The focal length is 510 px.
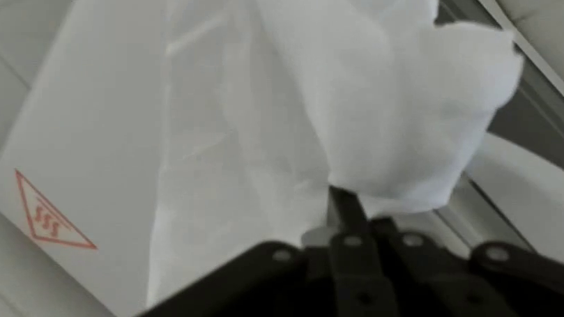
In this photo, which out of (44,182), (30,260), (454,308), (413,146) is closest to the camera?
(454,308)

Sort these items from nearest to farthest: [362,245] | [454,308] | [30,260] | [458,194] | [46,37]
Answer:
[454,308] → [362,245] → [458,194] → [30,260] → [46,37]

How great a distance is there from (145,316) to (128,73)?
0.386 feet

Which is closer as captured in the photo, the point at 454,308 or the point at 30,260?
the point at 454,308

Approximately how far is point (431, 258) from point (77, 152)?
170 millimetres

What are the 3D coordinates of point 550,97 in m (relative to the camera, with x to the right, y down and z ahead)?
(0.148, -0.034, 0.288)

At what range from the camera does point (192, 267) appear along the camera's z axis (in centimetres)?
18.7

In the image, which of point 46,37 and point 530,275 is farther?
point 46,37

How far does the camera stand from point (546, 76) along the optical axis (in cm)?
29.1

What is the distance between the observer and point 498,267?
0.117 metres

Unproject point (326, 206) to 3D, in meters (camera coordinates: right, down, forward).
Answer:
(0.014, 0.015, 0.164)

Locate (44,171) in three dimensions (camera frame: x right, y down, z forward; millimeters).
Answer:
(-117, 6, 248)

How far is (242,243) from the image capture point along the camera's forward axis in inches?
7.11

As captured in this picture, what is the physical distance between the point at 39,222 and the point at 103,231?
47 millimetres

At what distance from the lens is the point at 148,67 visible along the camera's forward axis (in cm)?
18.7

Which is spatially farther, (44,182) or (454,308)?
(44,182)

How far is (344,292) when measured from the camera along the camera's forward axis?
99 millimetres

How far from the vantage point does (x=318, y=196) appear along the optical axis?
16.6 centimetres

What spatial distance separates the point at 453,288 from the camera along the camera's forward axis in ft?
0.335

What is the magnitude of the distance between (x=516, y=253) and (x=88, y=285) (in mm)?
244

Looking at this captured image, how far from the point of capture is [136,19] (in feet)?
0.588

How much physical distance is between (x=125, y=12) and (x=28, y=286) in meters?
0.203

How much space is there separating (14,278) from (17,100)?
0.120 m
